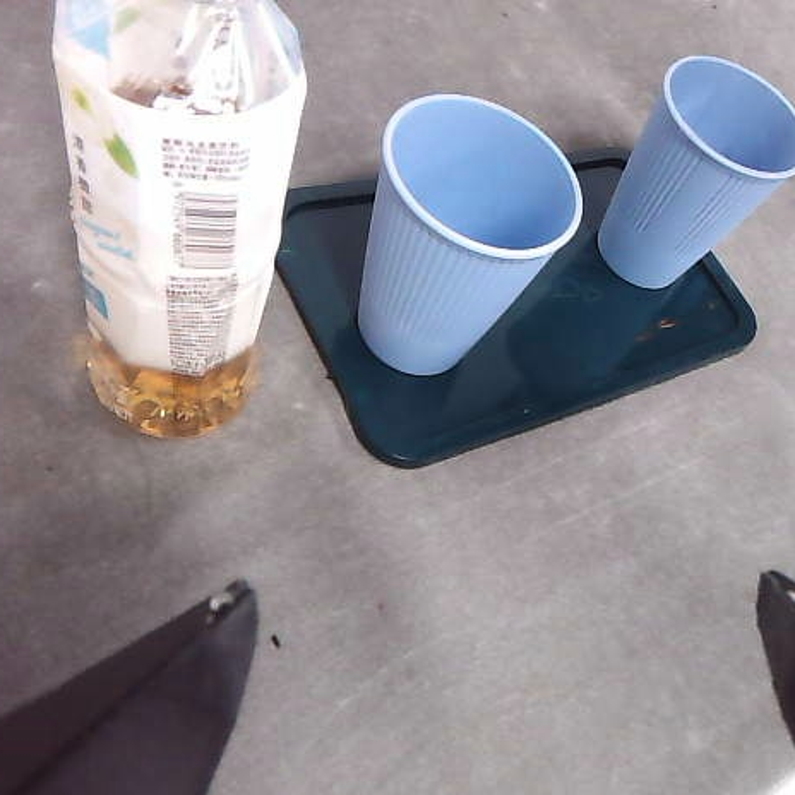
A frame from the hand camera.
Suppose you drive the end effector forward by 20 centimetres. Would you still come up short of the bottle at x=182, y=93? no
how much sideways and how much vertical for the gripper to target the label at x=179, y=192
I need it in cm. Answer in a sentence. I'd say 8.9 centimetres to the left and 5.3 centimetres up.
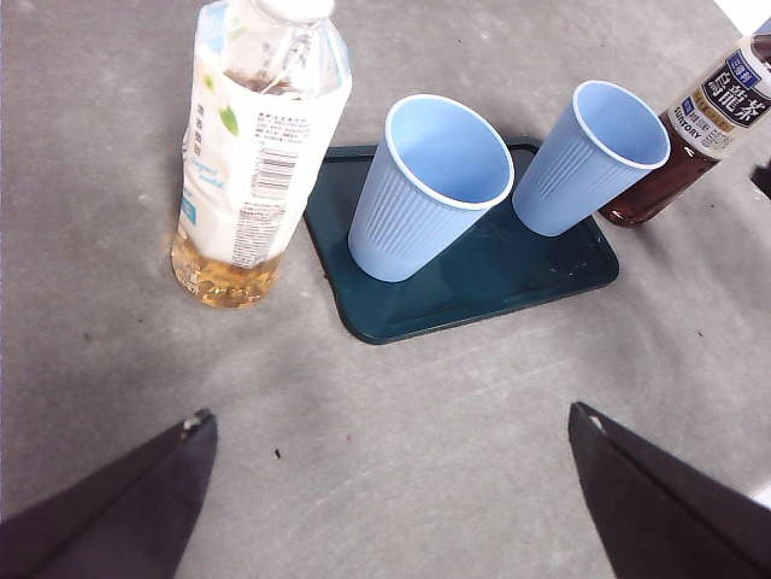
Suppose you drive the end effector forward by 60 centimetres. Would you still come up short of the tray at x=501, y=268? no
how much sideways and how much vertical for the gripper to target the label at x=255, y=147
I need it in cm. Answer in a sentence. I'd say 5.7 centimetres to the left and 4.7 centimetres up.
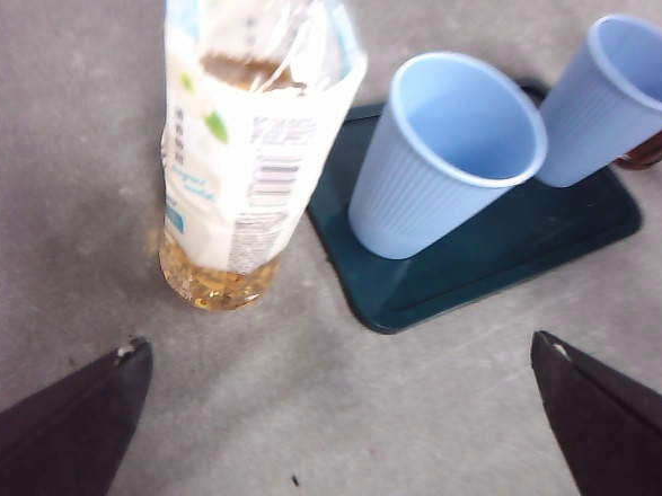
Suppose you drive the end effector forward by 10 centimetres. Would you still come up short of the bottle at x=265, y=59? no
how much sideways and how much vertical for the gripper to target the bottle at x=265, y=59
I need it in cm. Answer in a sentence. I'd say 2.3 centimetres to the left and 6.4 centimetres up.
